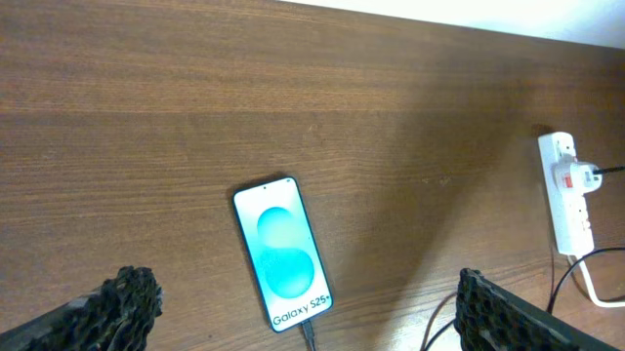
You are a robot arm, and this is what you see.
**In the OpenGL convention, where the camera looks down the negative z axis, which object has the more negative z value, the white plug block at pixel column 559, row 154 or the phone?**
the white plug block

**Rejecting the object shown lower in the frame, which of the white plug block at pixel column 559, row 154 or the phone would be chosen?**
the white plug block

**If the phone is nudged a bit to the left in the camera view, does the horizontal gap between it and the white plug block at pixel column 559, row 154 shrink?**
no

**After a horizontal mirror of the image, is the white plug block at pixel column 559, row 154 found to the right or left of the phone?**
left

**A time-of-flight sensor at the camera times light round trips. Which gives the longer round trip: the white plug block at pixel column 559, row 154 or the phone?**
the white plug block

